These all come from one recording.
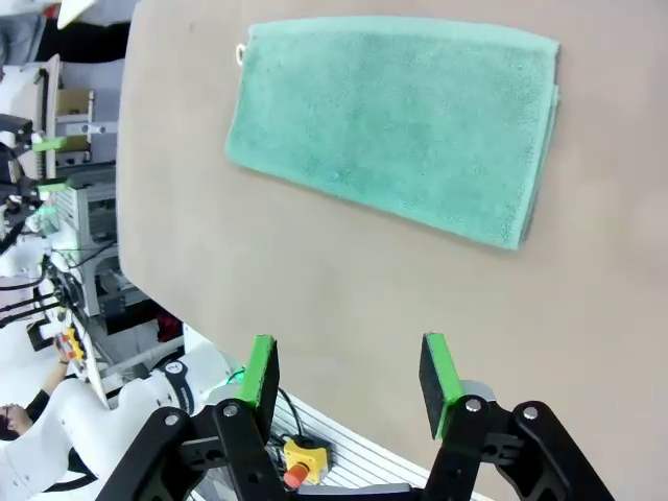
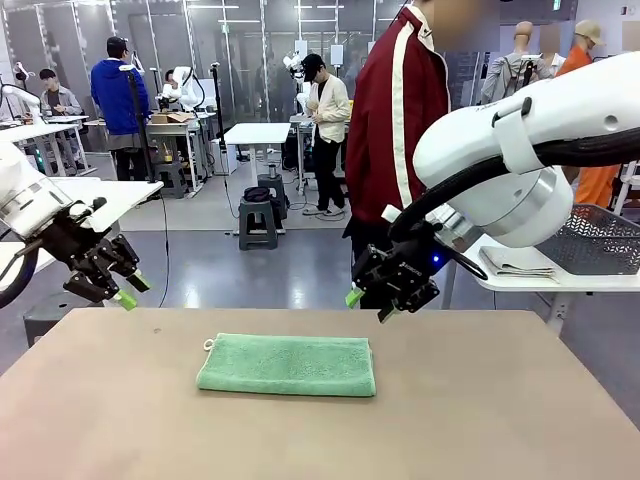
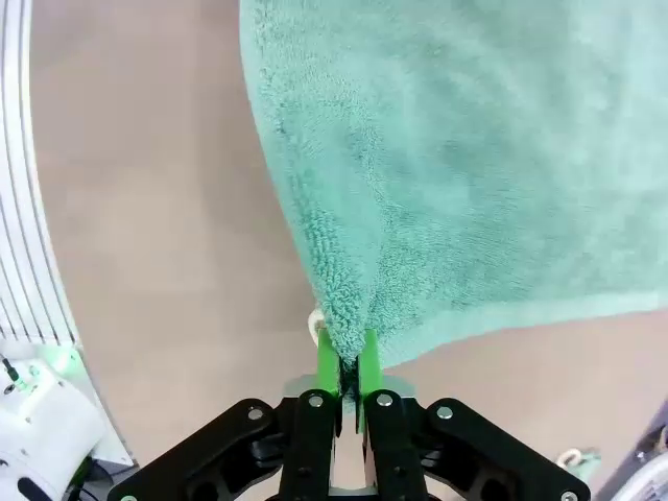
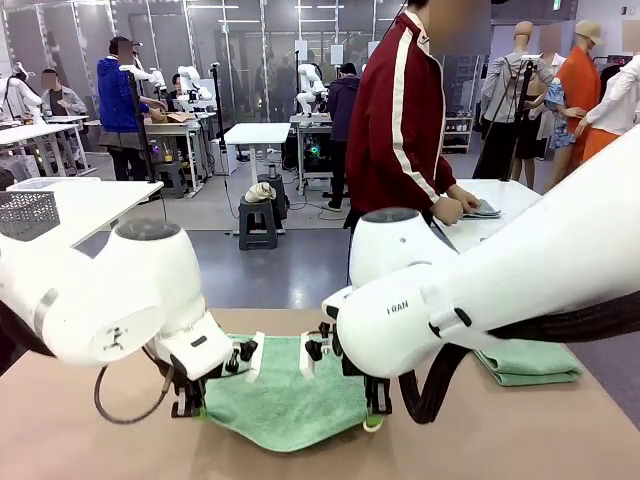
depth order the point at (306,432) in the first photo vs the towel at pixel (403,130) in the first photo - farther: the point at (306,432) in the first photo
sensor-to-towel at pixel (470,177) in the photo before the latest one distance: 17.4 centimetres
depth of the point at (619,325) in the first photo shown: 25.3 centimetres
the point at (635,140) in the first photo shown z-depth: 21.9 centimetres
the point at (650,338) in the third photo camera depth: 25.9 centimetres
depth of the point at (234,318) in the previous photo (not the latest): 22.3 centimetres
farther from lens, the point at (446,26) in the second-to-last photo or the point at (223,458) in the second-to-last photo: the point at (446,26) in the second-to-last photo
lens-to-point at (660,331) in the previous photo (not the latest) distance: 25.6 centimetres
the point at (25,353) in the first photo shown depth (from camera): 247.4 centimetres
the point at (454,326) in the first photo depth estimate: 34.6 centimetres
